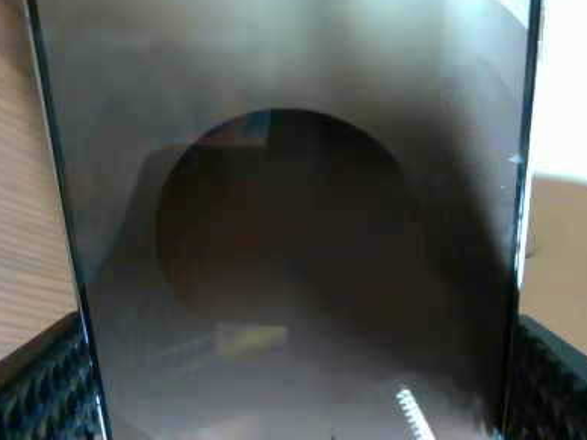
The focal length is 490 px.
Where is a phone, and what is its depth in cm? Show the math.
Position in the image: (285, 53)
Opposite edges: (57, 183), (526, 168)
Apparent span = √((526 - 57)² + (183 - 168)²) = 469 px
Physical span ≈ 7.7 cm
Depth = focal length · physical span / apparent span = 490 · 7.7 / 469 = 8.0 cm
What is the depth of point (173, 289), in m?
0.086
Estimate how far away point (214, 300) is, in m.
0.086
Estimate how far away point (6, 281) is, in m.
0.227
